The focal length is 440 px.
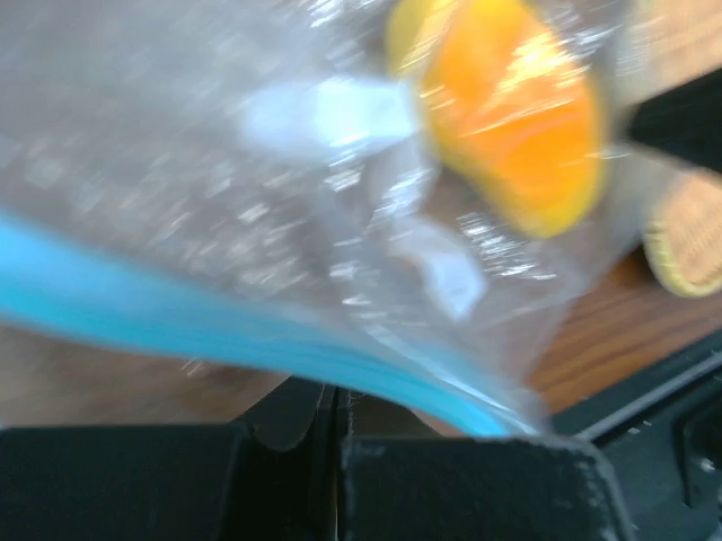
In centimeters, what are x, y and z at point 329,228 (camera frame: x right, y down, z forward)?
(-1.5, -1.8, 17.7)

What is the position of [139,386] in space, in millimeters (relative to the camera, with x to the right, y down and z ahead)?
(-80, 39, 152)

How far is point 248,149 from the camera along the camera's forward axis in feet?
0.527

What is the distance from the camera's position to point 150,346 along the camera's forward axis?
14.8 cm

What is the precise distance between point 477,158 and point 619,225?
5.80 inches

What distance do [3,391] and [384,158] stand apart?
0.505 ft

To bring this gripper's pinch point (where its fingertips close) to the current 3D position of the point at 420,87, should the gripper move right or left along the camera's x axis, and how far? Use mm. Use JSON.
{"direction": "right", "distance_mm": 28}

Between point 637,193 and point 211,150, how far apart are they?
0.251 metres

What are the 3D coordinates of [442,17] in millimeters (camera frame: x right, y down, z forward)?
(28, -98, 167)

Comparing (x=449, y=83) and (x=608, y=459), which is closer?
(x=449, y=83)

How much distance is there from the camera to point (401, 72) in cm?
17.4

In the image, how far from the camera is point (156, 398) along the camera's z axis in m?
0.155

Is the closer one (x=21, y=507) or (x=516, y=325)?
(x=21, y=507)

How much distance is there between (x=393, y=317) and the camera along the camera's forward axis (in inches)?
7.61

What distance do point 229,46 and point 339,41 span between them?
0.043m

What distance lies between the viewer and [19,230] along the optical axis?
0.430 ft

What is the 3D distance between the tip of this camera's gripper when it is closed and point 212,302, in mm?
50

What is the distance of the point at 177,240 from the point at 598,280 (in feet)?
0.788

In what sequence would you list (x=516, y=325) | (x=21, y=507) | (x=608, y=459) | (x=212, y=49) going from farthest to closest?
(x=608, y=459) → (x=516, y=325) → (x=212, y=49) → (x=21, y=507)

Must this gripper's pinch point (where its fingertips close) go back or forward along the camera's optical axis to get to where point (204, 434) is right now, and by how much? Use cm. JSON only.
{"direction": "back", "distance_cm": 11.4}

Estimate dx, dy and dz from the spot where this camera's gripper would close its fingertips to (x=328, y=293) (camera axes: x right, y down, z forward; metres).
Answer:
(-0.008, -0.017, 0.031)

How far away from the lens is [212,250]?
15.8cm

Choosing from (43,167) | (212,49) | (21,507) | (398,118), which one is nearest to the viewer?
(21,507)

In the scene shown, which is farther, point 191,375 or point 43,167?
point 191,375

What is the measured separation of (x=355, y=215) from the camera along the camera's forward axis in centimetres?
18.2

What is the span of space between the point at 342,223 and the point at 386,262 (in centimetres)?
2.5

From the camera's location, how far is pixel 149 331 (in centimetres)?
14.6
